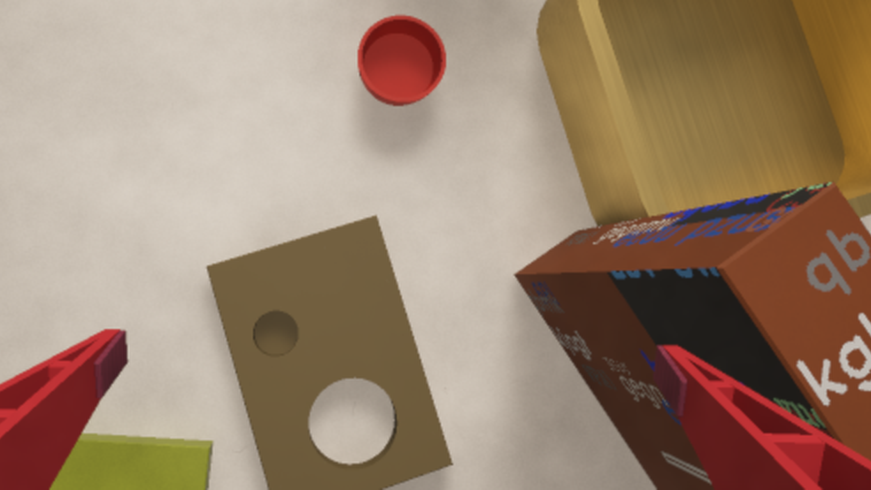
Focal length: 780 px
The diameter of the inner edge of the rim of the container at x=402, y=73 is 33 mm.
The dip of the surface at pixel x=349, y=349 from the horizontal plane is 0 degrees.
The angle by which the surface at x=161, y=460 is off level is 0 degrees.
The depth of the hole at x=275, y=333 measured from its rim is 7 mm.
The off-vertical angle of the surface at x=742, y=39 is 90 degrees.
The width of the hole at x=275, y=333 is 18 mm.
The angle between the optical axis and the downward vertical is 10 degrees.
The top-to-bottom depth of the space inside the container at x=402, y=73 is 14 mm.
